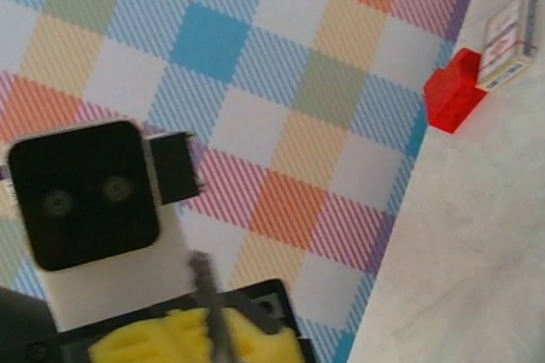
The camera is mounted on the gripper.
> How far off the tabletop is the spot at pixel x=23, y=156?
It's 33 centimetres up.
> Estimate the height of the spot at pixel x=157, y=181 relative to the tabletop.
Its height is 29 centimetres.
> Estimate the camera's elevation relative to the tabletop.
It's 29 centimetres up.
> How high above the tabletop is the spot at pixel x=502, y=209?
It's 0 centimetres up.
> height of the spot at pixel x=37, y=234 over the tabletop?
Its height is 32 centimetres.
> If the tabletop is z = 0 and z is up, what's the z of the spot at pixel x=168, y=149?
It's 29 centimetres up.
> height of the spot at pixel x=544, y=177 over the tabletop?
It's 0 centimetres up.
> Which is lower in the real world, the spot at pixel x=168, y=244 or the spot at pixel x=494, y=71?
The spot at pixel x=494, y=71 is lower.
